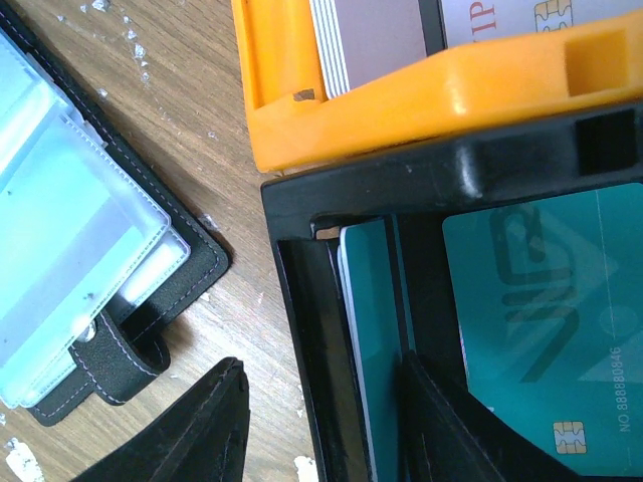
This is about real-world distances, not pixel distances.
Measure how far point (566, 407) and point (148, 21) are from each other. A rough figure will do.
0.18 m
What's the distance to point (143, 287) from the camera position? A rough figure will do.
0.13 m
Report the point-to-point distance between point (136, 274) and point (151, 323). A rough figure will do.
0.02 m
